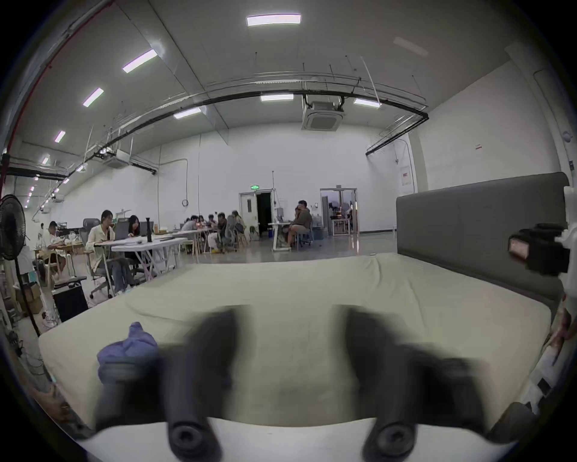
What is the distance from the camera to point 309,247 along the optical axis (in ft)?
16.08

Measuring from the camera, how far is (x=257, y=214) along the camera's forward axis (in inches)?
281.58

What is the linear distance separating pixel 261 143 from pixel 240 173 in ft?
5.35

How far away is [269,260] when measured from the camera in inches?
143.57

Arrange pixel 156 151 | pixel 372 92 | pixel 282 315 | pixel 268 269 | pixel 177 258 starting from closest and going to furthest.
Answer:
pixel 282 315
pixel 268 269
pixel 177 258
pixel 372 92
pixel 156 151

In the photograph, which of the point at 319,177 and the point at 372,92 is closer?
the point at 372,92

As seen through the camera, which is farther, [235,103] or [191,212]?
[191,212]

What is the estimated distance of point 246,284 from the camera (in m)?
0.92

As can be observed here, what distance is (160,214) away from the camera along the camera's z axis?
691.2cm

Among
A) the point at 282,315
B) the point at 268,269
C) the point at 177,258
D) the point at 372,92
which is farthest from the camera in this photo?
the point at 372,92

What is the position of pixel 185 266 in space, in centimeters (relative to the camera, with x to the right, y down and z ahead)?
(-93.1, 31.3, 134.2)

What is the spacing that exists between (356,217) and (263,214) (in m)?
4.13

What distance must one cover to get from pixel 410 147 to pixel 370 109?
244.9cm

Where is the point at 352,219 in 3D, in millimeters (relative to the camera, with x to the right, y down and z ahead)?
(2874, -551, 7443)

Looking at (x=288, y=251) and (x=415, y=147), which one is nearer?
(x=288, y=251)

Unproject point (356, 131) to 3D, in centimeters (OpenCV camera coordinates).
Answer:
(327.7, -480.3, 694.9)

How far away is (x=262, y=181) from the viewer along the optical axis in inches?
278.00

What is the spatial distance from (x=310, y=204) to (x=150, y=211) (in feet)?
26.34

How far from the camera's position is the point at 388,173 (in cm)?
709.6

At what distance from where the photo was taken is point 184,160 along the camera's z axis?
6816 millimetres

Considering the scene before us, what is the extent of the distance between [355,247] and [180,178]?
26.148 ft

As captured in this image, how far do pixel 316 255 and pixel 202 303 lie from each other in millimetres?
3338

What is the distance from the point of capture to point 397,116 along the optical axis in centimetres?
555.3
